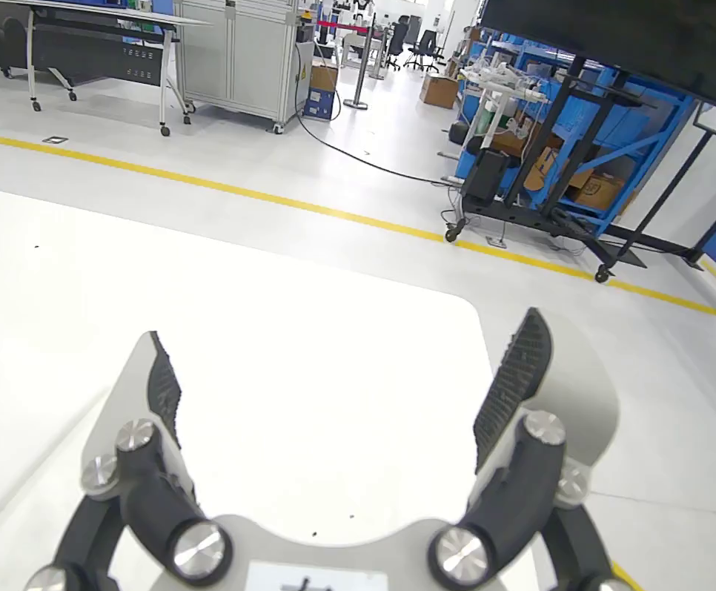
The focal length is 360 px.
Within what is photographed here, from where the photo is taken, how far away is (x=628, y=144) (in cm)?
231.5

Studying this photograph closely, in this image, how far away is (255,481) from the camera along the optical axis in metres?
0.285

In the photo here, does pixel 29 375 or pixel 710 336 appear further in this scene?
pixel 710 336

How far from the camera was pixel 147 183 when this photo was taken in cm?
197.7

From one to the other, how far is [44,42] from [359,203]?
2.590 metres

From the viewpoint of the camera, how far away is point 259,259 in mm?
533

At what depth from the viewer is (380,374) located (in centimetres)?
42.0

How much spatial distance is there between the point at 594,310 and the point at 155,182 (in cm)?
257.9

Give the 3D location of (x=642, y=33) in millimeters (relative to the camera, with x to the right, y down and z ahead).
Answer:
(1390, -1275, 1763)

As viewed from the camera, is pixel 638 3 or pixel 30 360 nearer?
pixel 30 360

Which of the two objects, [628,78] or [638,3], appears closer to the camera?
[638,3]

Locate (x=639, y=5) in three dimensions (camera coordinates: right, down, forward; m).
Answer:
(1.337, -1.372, 1.694)

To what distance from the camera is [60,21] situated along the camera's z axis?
216.5 centimetres

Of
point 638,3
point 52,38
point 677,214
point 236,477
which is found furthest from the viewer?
point 677,214

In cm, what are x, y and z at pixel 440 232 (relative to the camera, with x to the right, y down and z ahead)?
(53.4, -39.7, 230.4)

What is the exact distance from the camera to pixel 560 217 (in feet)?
8.245

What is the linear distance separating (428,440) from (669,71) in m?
2.472

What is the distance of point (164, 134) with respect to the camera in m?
2.508

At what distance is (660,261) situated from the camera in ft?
9.061

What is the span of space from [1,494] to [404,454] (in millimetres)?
341

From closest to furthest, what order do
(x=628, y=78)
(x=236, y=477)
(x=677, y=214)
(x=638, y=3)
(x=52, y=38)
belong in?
(x=236, y=477)
(x=638, y=3)
(x=628, y=78)
(x=52, y=38)
(x=677, y=214)

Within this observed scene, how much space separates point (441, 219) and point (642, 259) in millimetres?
1547

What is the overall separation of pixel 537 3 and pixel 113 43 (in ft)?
8.698
